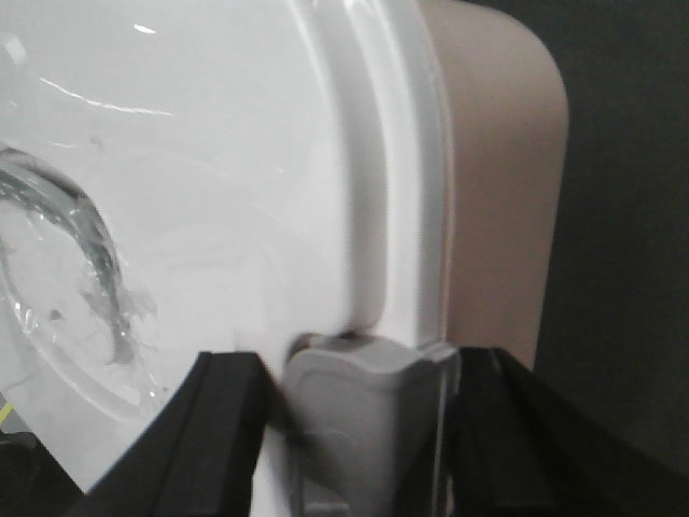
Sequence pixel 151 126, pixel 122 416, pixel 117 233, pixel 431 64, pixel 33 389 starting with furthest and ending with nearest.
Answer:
pixel 33 389 > pixel 122 416 > pixel 117 233 > pixel 151 126 > pixel 431 64

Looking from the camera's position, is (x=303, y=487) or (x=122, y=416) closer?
(x=303, y=487)

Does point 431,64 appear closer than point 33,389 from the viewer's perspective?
Yes

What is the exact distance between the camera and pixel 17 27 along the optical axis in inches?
5.59

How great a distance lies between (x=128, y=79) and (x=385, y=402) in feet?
0.29

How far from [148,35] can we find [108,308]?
90 millimetres

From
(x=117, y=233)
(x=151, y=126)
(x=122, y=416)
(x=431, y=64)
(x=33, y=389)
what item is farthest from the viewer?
(x=33, y=389)

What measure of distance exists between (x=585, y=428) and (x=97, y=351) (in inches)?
6.10

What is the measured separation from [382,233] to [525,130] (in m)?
0.04

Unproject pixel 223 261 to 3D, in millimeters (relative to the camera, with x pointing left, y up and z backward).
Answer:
(27, -5, -120)

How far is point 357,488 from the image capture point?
0.326 ft

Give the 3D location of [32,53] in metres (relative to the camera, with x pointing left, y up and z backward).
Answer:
(0.083, 0.050, -0.143)

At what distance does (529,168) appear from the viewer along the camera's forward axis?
10.9cm

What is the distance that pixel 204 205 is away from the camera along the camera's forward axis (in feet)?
0.39

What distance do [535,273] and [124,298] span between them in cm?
11.7

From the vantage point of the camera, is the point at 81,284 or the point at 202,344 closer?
the point at 202,344

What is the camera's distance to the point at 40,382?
243 mm

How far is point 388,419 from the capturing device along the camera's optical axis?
90 mm

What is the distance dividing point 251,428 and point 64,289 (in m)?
0.12

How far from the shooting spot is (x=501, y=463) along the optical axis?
3.32 inches

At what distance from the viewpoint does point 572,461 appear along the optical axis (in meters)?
0.07

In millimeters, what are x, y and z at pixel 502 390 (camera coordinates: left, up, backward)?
(-29, -28, -98)

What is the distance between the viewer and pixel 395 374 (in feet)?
0.29
